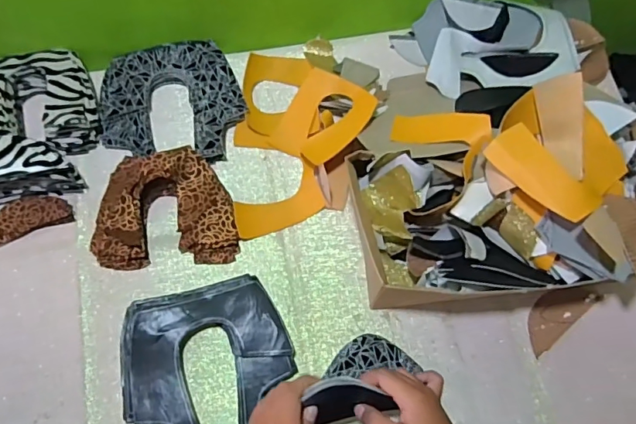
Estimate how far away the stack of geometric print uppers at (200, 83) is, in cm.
67.4
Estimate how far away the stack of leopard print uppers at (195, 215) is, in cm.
61.5
